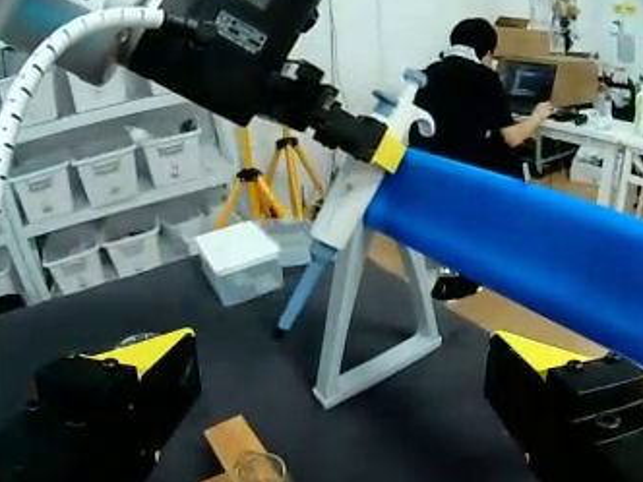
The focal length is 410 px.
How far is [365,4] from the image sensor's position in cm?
245.0

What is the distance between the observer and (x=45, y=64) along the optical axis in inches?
4.16

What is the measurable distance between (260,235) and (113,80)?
1.331 m

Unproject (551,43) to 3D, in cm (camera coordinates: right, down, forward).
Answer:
(249.7, -209.6, 354.9)

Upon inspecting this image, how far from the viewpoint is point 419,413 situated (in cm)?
38.8

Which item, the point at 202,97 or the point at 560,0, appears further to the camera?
the point at 560,0

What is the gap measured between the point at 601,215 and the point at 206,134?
225.1 centimetres

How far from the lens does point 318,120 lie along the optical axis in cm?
23.1

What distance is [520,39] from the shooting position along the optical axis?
9.385 feet

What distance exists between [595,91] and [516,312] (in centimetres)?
254.3

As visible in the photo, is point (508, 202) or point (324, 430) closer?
point (508, 202)

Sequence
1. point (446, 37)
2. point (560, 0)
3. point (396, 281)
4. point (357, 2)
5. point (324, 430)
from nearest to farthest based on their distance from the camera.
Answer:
point (324, 430) < point (396, 281) < point (357, 2) < point (446, 37) < point (560, 0)

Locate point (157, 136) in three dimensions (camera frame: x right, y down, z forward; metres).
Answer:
(-0.888, -0.541, 2.023)

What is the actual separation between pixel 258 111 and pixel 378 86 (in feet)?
9.011

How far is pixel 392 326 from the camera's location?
0.519m

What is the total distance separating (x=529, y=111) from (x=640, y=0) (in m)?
4.331

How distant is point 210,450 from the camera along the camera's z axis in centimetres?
36.8

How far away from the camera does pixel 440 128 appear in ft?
4.815

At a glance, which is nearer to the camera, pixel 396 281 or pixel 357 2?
pixel 396 281

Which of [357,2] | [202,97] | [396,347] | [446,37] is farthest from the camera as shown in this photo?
[446,37]

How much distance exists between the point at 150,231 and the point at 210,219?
13.50 inches

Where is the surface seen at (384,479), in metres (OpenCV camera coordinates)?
(0.053, 0.219, 0.324)

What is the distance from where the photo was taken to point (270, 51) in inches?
7.96
